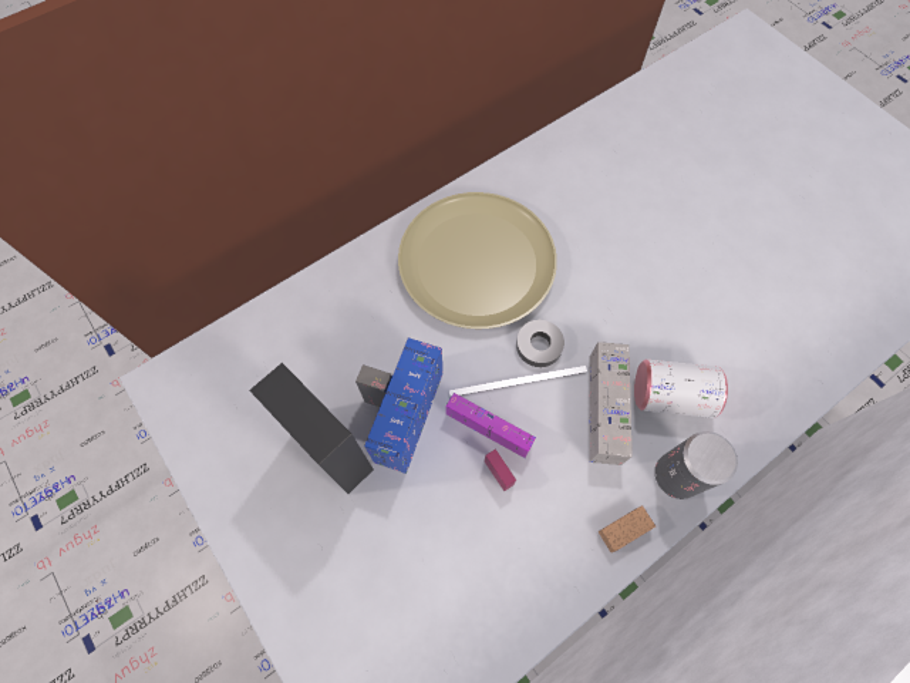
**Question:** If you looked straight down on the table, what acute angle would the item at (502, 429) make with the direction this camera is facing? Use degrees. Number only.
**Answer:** 61

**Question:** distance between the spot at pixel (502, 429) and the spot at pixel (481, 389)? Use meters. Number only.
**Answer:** 0.085

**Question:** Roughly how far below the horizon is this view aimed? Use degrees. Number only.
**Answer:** 66

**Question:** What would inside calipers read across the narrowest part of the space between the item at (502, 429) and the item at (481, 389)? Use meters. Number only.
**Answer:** 0.007

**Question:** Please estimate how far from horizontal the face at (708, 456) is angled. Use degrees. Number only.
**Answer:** 0

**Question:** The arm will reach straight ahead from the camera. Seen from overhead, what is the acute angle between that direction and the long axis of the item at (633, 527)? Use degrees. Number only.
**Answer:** 61

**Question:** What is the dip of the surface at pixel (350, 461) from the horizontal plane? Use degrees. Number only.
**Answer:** 90

